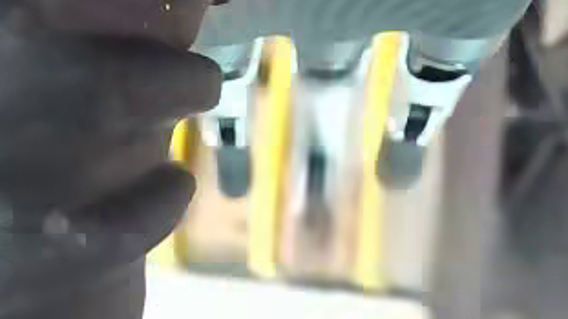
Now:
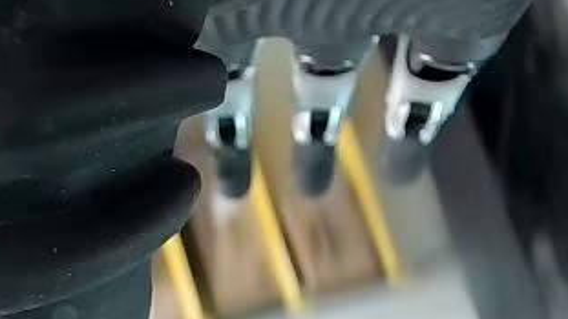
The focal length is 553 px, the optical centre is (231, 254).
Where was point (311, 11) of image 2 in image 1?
on the gripper
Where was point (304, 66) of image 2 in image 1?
on the gripper
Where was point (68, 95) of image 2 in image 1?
on the gripper
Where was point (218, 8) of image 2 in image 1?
on the gripper
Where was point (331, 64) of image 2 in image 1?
on the gripper
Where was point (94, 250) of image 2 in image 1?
on the gripper
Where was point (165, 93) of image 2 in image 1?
on the gripper
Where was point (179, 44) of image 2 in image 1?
on the gripper
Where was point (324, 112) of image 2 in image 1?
on the gripper
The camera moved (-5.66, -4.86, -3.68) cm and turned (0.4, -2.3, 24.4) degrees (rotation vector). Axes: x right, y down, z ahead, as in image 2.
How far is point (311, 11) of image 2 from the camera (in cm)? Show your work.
Match in image 1: it moves with the camera, so can't triangulate
Estimated depth ~ 10.8 cm
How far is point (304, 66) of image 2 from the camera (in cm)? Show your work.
Match in image 1: it moves with the camera, so can't triangulate
Estimated depth ~ 16.2 cm
